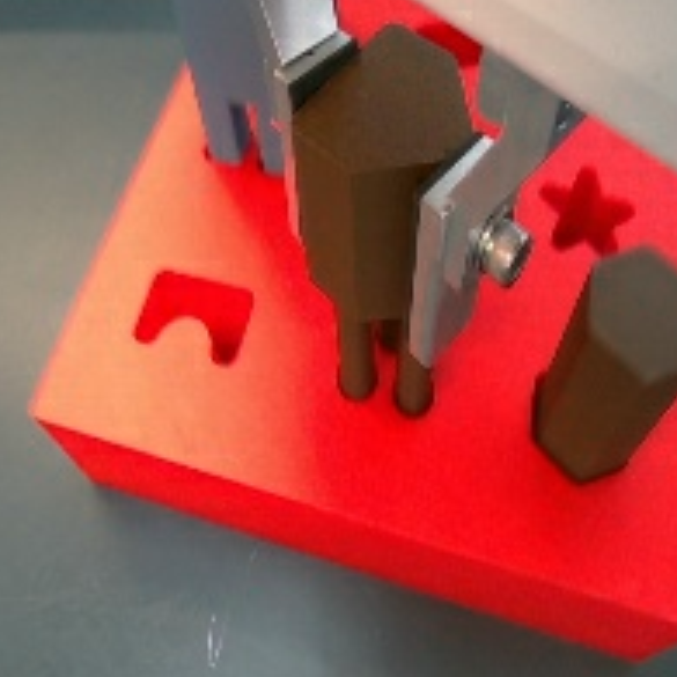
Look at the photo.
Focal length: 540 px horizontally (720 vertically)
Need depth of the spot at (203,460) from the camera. Approximately 7.2 in.
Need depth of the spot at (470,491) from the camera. Approximately 6.8 in.
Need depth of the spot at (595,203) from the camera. Approximately 9.0 in.
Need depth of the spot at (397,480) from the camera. Approximately 6.9 in.
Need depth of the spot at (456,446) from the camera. Approximately 7.1 in.
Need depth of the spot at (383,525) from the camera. Approximately 6.7 in.
